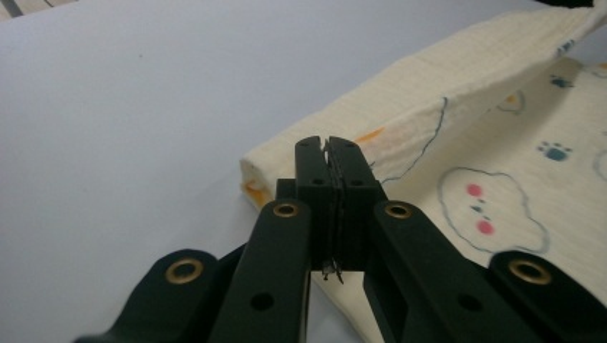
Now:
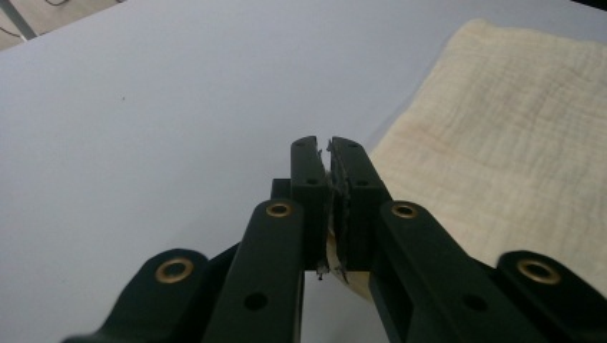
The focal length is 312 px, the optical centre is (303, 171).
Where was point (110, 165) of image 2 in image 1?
[128, 109]
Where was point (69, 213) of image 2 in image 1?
[89, 144]
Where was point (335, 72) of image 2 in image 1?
[335, 46]
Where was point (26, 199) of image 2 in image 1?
[49, 132]
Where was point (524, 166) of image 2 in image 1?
[502, 125]
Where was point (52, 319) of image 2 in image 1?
[74, 225]
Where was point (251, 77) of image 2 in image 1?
[258, 47]
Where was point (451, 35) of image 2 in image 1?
[439, 23]
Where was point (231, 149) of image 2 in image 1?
[240, 101]
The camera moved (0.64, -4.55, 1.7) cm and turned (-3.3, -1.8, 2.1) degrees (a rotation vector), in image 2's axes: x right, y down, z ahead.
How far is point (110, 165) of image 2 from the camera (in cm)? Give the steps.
Match in image 1: (128, 109)
Lens distortion: small
Corrected for the turn = (128, 109) rotated by (3.3, 1.8, -2.1) degrees = (136, 98)
Parallax in y = 98 - 165 = -67 px
Pixels from centre = 98 - 171 = -73 px
Depth = (focal length * move down - pixels from centre * move ahead) / parallax = (312 * (-4.55) - (-73) * 1.7) / (-67) = (-1419.6 - (-124.1)) / (-67) = -1295.5 / (-67) = 19.3 cm
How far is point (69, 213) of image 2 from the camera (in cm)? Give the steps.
Match in image 1: (89, 144)
Lens distortion: small
Corrected for the turn = (89, 144) rotated by (3.3, 1.8, -2.1) degrees = (101, 134)
Parallax in y = 134 - 213 = -79 px
Pixels from centre = 134 - 171 = -37 px
Depth = (focal length * move down - pixels from centre * move ahead) / parallax = (312 * (-4.55) - (-37) * 1.7) / (-79) = (-1419.6 - (-62.9)) / (-79) = -1356.7 / (-79) = 17.2 cm
